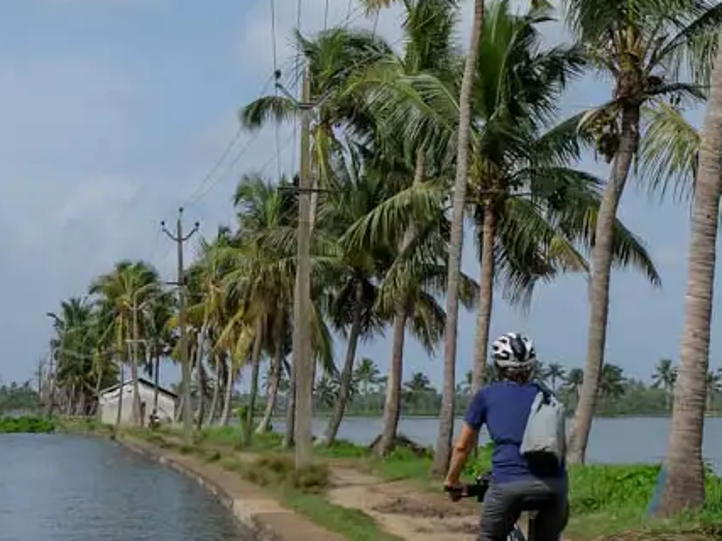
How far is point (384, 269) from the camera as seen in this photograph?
4163 cm

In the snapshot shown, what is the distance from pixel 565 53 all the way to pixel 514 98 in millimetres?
1400

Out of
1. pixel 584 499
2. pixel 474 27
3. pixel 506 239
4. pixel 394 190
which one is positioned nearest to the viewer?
pixel 584 499

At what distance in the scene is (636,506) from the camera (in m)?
19.5

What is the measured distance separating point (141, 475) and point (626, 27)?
27128 millimetres

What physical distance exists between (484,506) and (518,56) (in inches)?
824

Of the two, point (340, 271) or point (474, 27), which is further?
point (340, 271)

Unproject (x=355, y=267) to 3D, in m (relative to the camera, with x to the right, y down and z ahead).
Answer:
(-0.15, -0.08, 40.40)

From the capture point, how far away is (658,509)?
55.0 feet

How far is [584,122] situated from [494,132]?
573cm

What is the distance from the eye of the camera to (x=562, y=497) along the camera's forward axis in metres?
8.71

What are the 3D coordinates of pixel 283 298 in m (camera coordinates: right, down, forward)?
(-2.47, 0.87, 47.64)

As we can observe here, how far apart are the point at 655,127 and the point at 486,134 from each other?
6.61m

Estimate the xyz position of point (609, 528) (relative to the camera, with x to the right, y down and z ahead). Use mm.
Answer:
(2866, 2971, 17807)

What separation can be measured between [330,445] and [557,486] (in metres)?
37.5

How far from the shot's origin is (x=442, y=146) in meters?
31.1

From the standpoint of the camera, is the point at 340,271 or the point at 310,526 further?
the point at 340,271

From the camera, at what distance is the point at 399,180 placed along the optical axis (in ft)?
127

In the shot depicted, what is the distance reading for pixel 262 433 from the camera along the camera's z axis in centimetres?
5942

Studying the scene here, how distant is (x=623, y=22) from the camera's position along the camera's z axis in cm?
2049

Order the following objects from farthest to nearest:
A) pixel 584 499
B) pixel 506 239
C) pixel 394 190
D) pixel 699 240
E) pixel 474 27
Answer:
pixel 394 190 → pixel 506 239 → pixel 474 27 → pixel 584 499 → pixel 699 240

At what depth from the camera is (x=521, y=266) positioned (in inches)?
1254

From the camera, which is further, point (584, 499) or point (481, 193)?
point (481, 193)
